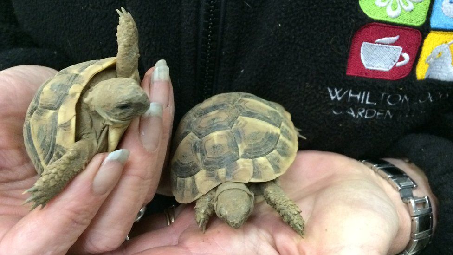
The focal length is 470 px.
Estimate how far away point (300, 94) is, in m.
0.286
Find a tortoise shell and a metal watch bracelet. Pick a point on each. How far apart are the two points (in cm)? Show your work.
Tortoise shell: pixel (231, 144), depth ≈ 25.4 cm
Metal watch bracelet: pixel (413, 204), depth ≈ 26.0 cm
Difference across the image ≈ 10.5 cm
Depth difference = 26.0 - 25.4 = 0.6 cm
Total distance = sqrt(difference across the image^2 + depth difference^2) = sqrt(10.5^2 + 0.6^2) = 10.5 cm
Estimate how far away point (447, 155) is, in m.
0.267
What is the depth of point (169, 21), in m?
0.271
